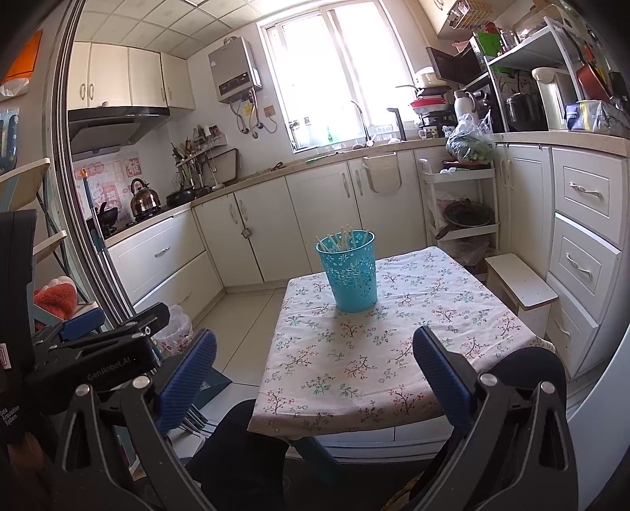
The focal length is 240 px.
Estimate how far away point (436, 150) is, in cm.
108.3
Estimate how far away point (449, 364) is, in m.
0.080
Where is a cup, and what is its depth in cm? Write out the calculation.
Pixel: (348, 271)
Edge pixels: (328, 280), (375, 265)
Size in the image = √((375 − 328)² + (280 − 265)²) = 49 px
Physical size ≈ 10.8 cm
Depth = focal length × physical size / size in the image = 240 × 10.8 / 49 = 52.9 cm
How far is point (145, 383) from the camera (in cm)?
6.4
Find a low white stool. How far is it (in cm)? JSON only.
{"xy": [519, 283], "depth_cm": 64.4}
